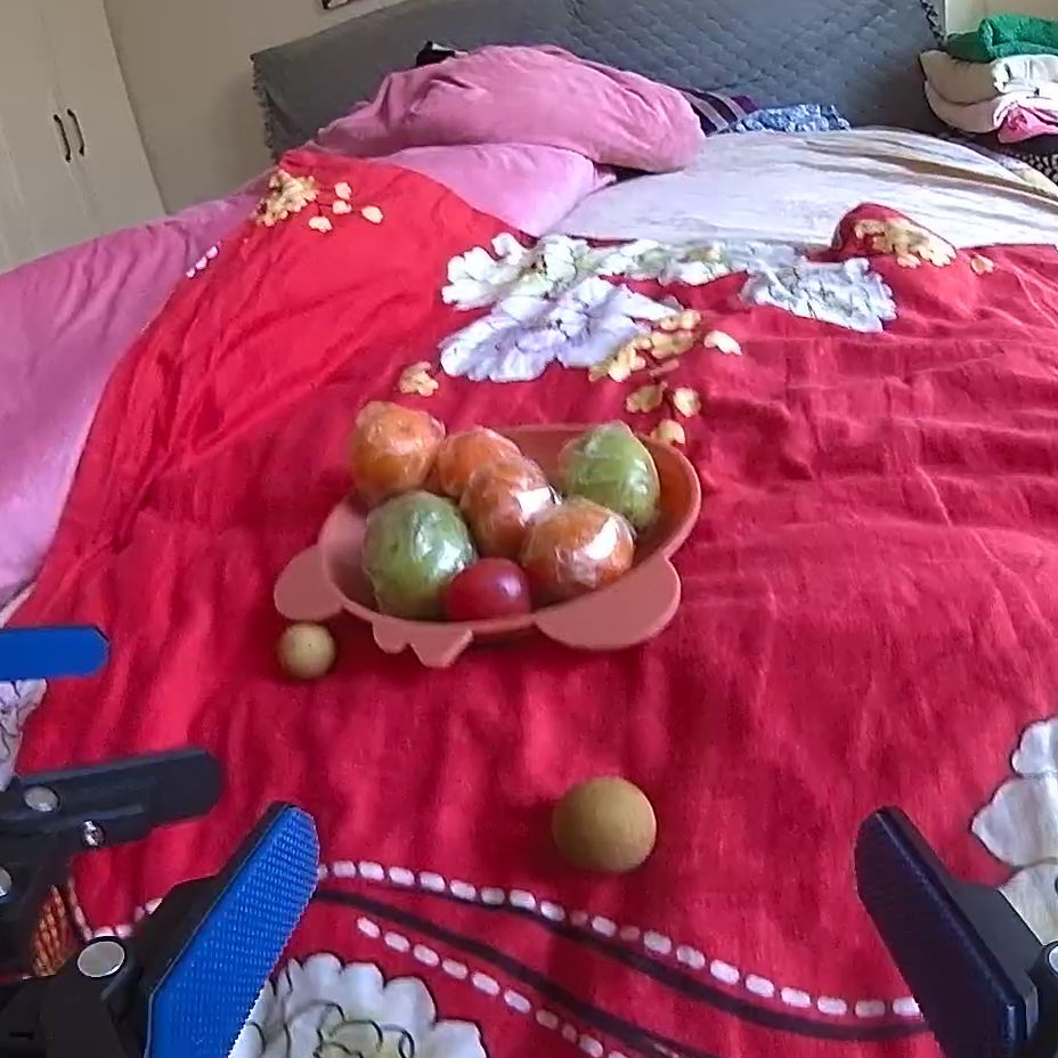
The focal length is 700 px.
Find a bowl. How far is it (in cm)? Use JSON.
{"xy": [323, 585], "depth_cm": 25.7}
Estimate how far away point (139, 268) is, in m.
0.417
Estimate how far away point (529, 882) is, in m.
0.178
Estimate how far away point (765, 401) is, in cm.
30.5
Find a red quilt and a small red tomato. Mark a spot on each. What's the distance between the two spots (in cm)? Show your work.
Red quilt: at (1033, 569), depth ≈ 20.0 cm
Small red tomato: at (494, 589), depth ≈ 23.3 cm
Difference in the image plane ≈ 18.1 cm
Depth difference = 23.3 - 20.0 = 3.3 cm
Straight-line distance = √(difference in the image plane² + depth difference²) = √(18.1² + 3.3²) = 18.4 cm
